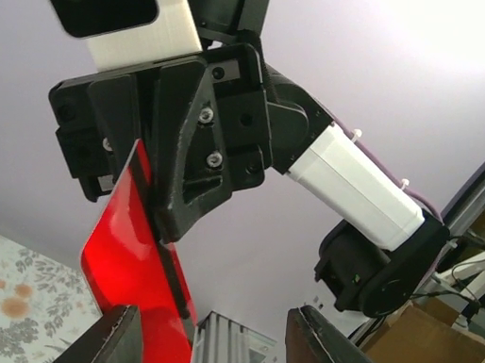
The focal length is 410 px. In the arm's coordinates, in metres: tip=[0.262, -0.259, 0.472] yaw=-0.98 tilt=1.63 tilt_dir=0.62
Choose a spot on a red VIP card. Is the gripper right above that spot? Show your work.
Red VIP card: pixel (129, 263)
Where the gripper would land: below the image
Error right in the image ≈ -0.023 m
Error up in the image ≈ 0.016 m
Image right, in the arm's axes = (cos(yaw), sin(yaw)) = (cos(-0.98), sin(-0.98)) = (0.557, -0.830)
Image up, in the arm's axes = (-sin(yaw), cos(yaw)) = (0.830, 0.557)
Move = error right * image right + error up * image up = -0.023 * (0.557, -0.830) + 0.016 * (0.830, 0.557) = (0.000, 0.028) m
Target = tip + move = (0.262, -0.259) + (0.000, 0.028) = (0.262, -0.231) m
Distance to move = sqrt(0.000^2 + 0.028^2) = 0.028 m
Lined up (within 0.02 m)? 0.028 >= 0.02, so no
